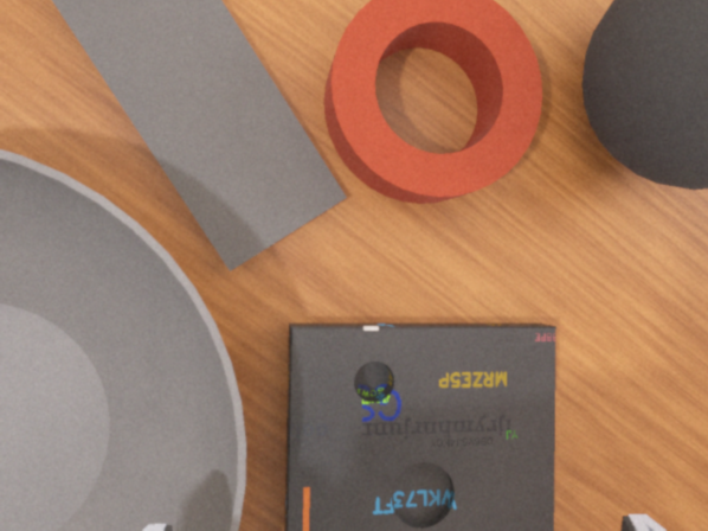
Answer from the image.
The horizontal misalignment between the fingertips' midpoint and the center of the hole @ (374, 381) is 20 millimetres.
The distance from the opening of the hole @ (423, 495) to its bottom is 3 millimetres.
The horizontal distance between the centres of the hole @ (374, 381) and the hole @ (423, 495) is 31 millimetres.
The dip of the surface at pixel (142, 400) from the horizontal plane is 31°.
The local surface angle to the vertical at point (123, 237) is 31°.
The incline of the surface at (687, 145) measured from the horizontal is 63°.
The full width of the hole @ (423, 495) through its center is 16 millimetres.
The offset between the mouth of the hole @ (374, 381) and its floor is 7 millimetres.
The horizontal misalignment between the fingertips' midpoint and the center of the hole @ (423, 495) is 18 millimetres.
